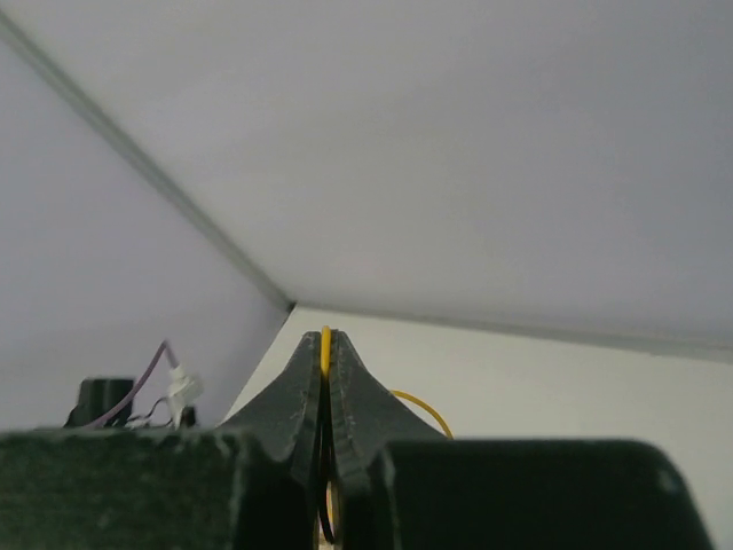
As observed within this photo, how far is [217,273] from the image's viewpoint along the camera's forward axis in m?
1.022

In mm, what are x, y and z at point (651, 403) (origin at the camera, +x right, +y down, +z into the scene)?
(328, 149, 591)

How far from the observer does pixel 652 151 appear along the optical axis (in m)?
0.438

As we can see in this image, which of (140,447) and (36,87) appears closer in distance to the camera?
(140,447)

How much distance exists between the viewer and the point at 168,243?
0.942 m

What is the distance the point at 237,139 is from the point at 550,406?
0.561 meters

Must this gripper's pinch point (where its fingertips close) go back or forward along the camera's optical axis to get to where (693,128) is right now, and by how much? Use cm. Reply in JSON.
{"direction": "forward", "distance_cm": 25.8}

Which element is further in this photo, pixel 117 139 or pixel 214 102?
pixel 117 139

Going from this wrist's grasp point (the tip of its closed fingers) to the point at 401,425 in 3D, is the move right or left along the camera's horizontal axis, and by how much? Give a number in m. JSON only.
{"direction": "right", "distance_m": 0.017}

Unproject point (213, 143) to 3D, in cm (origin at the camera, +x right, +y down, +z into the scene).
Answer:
(-23.6, -20.2, 74.6)

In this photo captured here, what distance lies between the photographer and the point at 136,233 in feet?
2.941

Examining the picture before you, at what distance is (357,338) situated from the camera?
932 millimetres

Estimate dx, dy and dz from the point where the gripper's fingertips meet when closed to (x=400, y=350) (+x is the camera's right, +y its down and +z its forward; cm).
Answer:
(6.8, 10.9, 70.4)

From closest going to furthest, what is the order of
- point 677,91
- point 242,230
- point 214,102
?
point 677,91
point 214,102
point 242,230

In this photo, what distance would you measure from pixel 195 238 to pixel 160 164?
6.48 inches

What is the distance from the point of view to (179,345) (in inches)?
37.85

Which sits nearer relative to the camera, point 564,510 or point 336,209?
point 564,510

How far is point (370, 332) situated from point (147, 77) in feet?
1.826

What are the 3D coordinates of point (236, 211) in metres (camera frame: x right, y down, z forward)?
(-0.242, -0.117, 0.899)

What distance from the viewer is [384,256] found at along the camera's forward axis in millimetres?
783

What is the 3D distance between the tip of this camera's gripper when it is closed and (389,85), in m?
0.415

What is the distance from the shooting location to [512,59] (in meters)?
0.426

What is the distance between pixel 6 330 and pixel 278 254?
0.475 meters

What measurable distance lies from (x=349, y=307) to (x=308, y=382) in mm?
906

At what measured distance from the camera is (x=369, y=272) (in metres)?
0.846

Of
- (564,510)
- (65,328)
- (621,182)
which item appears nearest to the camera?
(564,510)

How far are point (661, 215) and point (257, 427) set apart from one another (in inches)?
20.19
